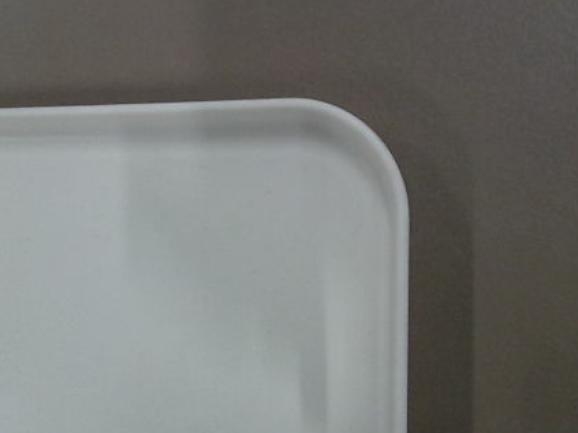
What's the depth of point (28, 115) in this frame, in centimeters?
About 21.1 centimeters.
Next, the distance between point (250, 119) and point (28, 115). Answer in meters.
About 0.076 meters.
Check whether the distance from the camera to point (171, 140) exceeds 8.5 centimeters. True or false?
True.
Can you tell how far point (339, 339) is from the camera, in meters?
About 0.190 meters.
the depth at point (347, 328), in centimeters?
About 19.0 centimeters.
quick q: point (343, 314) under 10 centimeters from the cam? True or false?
False.
